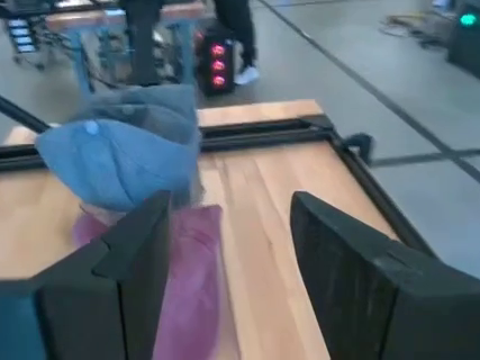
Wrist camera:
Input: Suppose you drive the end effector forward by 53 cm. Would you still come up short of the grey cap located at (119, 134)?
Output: No
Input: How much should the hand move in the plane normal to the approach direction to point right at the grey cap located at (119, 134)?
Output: 9.5 cm to the left, then 6.3 cm down
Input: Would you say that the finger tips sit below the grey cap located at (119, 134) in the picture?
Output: Yes
